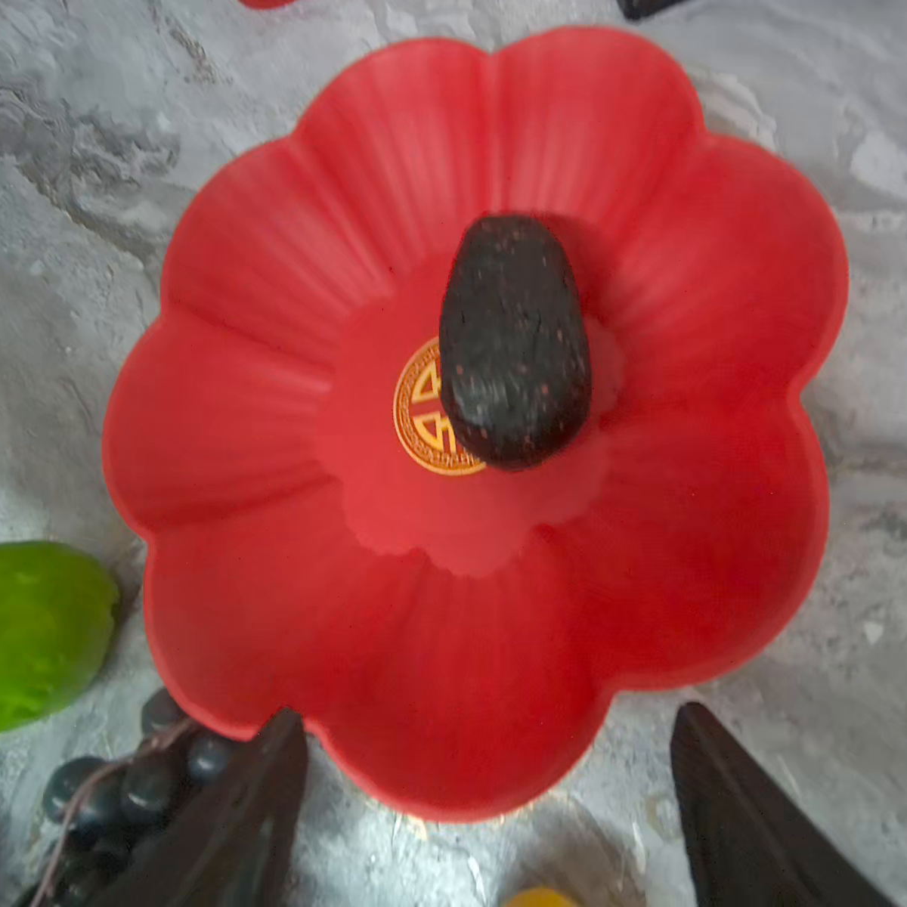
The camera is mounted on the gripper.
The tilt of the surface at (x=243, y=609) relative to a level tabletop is 40 deg.
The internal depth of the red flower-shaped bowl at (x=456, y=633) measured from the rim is 4.9 centimetres.
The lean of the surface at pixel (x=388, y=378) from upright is 89 deg.
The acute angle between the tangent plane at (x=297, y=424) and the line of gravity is 56 deg.
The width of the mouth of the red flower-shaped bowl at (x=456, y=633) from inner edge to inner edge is 23.1 centimetres.
